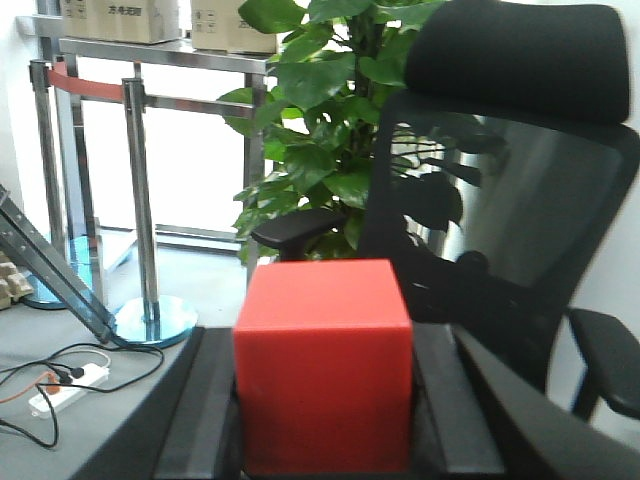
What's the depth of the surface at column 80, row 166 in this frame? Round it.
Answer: 160 centimeters.
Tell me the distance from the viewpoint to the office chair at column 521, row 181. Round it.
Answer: 95 centimeters.
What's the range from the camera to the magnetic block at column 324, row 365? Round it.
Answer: 10 centimeters.
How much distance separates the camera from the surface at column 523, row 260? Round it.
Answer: 96 centimeters.
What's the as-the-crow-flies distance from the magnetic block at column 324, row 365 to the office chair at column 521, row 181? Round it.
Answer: 93 centimeters.
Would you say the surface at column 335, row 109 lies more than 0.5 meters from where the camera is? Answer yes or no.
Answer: Yes.
